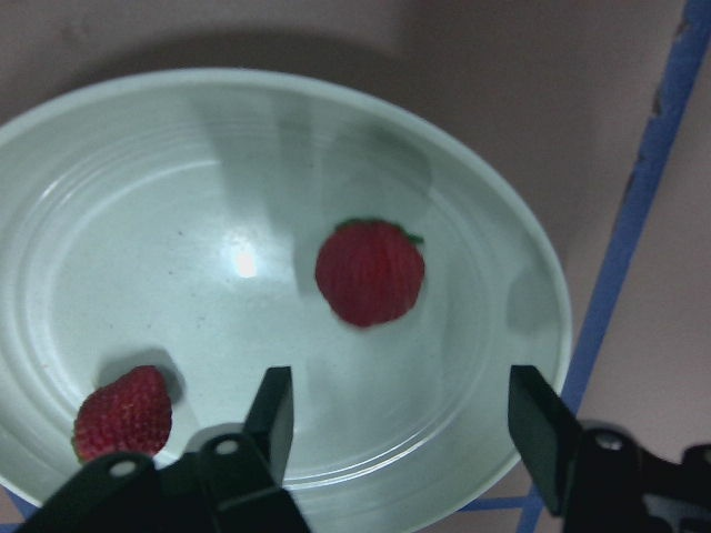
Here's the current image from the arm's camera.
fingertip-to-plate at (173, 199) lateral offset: 6 cm left
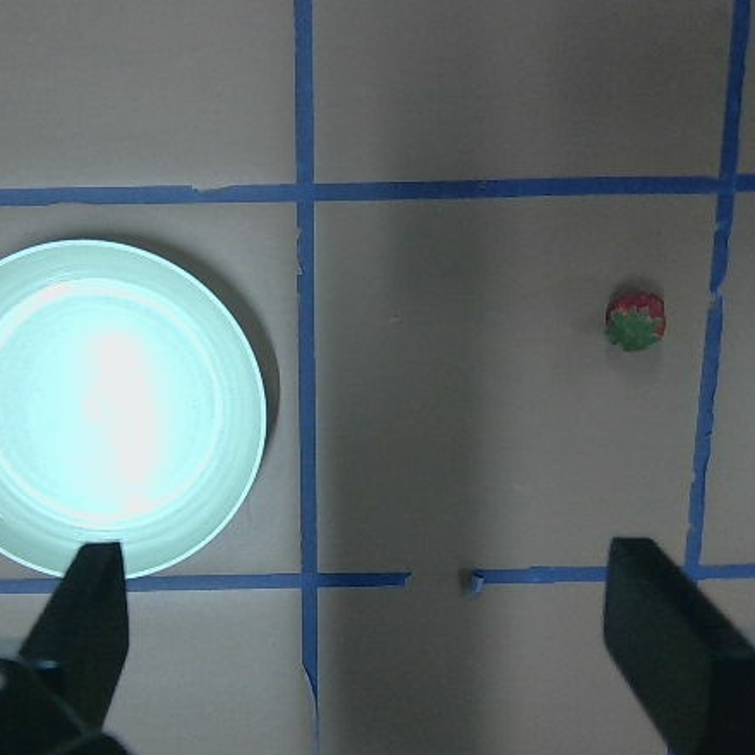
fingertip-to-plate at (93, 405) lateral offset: 14 cm left
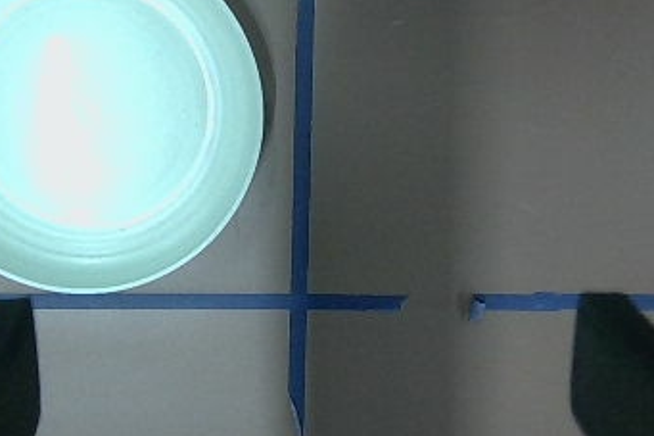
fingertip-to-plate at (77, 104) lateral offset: 11 cm left
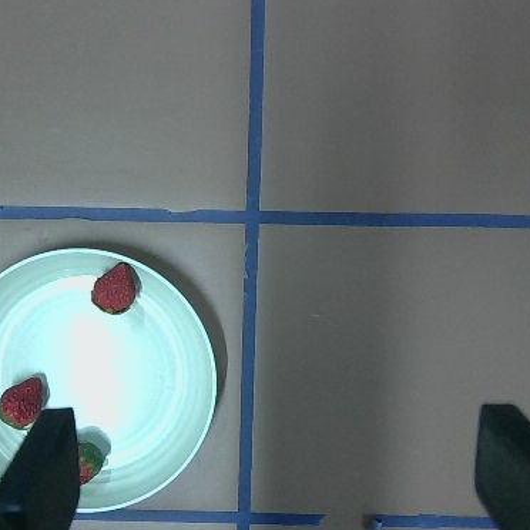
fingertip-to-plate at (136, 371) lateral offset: 9 cm left
